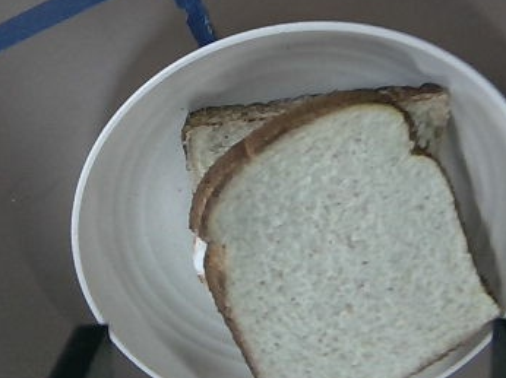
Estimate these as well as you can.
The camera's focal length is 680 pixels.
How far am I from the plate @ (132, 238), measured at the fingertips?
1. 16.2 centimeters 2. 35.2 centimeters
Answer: 1.
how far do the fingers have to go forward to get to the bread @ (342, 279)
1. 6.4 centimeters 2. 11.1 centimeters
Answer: 2.
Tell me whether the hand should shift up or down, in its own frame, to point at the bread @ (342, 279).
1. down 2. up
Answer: 1.
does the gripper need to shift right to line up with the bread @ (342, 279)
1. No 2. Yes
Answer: 2.
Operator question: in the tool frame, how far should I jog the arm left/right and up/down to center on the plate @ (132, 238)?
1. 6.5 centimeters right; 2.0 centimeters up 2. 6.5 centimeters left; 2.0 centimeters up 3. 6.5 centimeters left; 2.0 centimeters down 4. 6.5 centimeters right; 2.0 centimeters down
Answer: 3.
